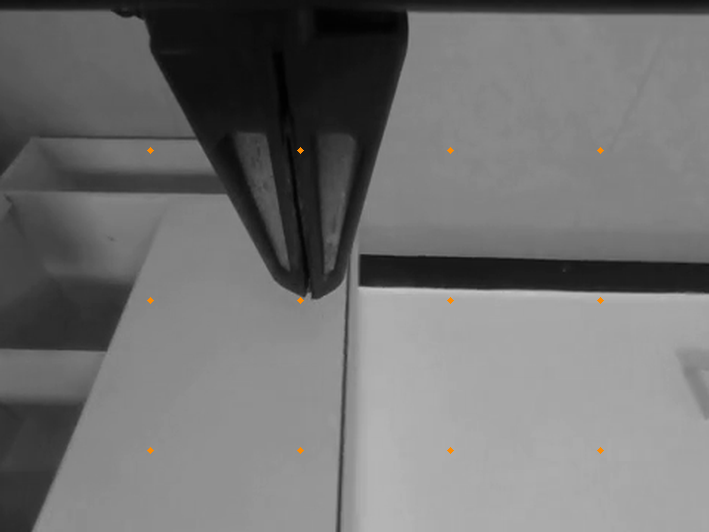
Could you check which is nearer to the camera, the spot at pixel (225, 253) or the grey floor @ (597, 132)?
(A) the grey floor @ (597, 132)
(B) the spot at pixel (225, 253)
B
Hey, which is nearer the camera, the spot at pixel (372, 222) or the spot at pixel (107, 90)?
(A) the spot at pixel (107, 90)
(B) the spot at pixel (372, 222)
A
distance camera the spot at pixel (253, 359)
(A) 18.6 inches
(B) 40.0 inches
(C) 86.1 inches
A
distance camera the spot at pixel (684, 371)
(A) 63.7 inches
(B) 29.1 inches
B
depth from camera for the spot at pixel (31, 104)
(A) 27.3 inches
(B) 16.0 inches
A
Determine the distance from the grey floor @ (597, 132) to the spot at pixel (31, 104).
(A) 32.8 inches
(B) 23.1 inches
A
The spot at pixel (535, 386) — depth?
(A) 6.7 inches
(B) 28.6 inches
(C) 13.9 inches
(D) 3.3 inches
B
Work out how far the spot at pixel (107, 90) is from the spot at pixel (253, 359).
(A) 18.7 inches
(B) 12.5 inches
A
